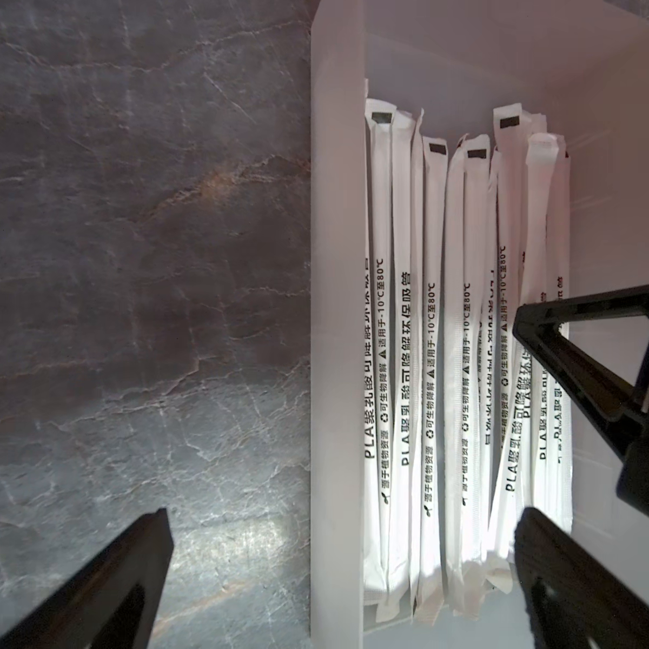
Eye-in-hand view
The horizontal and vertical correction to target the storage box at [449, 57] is 0.062 m right and 0.120 m up.
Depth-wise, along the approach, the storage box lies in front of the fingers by 0.182 m.
